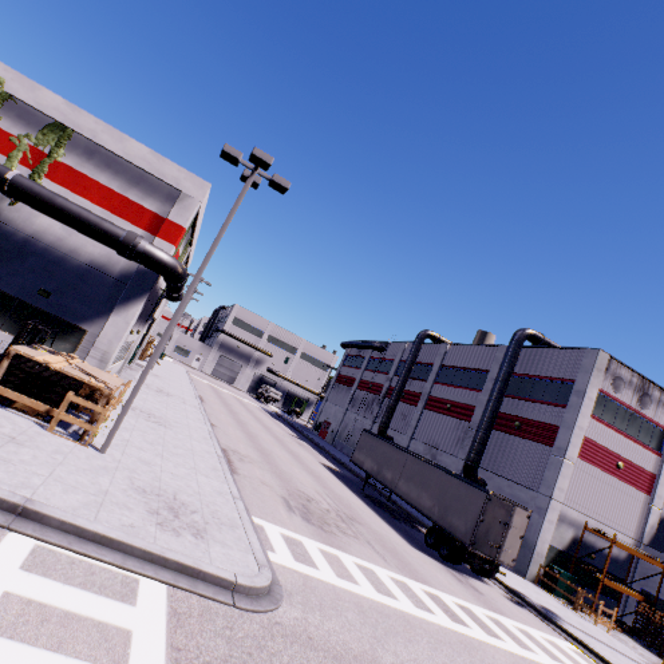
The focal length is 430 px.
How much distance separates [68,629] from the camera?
19.0 feet

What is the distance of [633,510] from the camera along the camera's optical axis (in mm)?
30548

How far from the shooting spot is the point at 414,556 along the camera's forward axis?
20.1m

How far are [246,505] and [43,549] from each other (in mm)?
8481

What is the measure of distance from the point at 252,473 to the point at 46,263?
513 inches

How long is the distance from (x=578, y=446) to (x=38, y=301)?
31.2 metres

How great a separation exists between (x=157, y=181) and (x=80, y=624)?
57.8 ft

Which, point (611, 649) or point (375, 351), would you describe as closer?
point (611, 649)

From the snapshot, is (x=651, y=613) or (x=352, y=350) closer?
(x=651, y=613)

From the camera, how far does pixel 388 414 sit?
45.3 metres

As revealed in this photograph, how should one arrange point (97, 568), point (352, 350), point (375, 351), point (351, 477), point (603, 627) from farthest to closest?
1. point (352, 350)
2. point (375, 351)
3. point (351, 477)
4. point (603, 627)
5. point (97, 568)

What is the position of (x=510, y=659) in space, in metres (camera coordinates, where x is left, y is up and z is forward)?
(-5.08, -9.38, 13.51)

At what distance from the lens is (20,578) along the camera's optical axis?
6.20 metres

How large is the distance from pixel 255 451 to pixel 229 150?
18364 mm

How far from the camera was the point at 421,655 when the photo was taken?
35.0 feet

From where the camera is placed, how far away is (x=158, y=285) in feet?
77.4

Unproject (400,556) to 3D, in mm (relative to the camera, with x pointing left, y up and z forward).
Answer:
(-2788, -9301, 18906)

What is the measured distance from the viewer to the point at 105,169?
18.1 m

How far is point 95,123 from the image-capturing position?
17.7 meters

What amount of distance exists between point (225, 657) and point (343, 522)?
43.4ft

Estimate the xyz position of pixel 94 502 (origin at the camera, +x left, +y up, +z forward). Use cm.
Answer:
(504, -358, 895)

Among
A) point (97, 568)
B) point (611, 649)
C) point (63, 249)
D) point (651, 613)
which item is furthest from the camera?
point (651, 613)

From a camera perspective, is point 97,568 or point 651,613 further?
point 651,613
